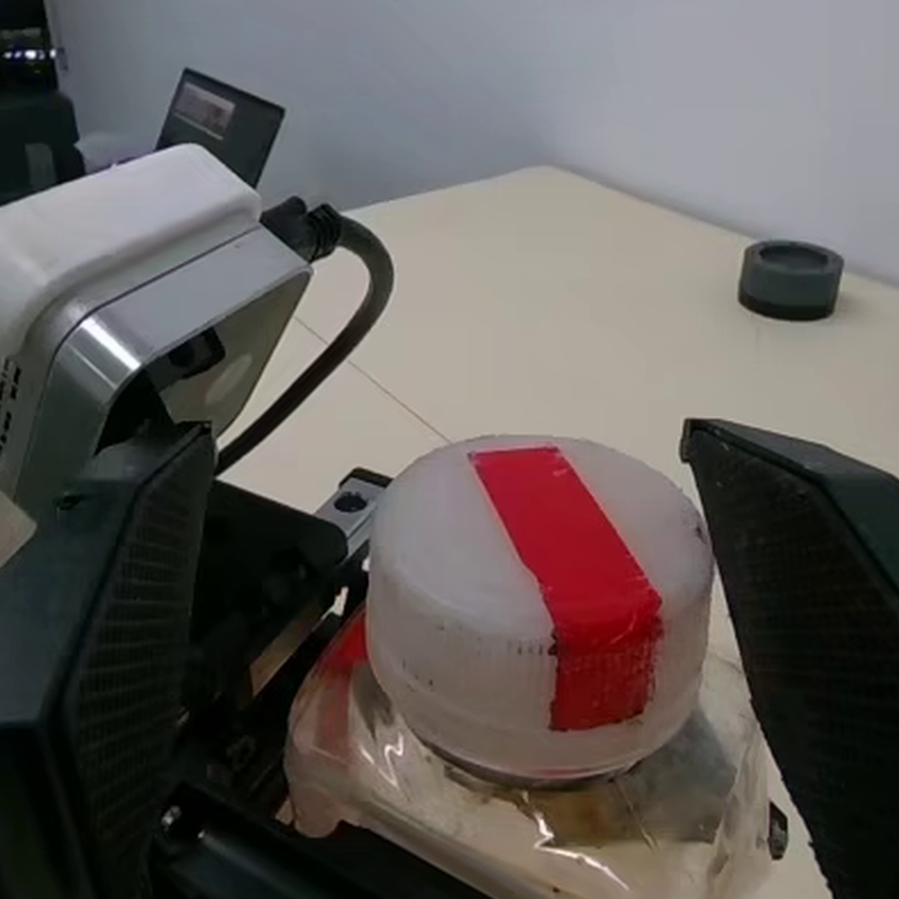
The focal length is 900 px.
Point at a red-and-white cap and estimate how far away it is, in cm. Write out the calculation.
Position in the image: (540, 567)
Edges: (370, 594), (706, 622)
Span in the image = √((706 − 370)² + (622 − 594)²) = 337 px
Physical span ≈ 3.3 cm
Distance = focal length × physical span / span in the image = 900 × 3.3 / 337 = 8.8 cm
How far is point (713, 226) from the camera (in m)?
0.70
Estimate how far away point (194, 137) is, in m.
0.93
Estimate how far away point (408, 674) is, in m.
0.09
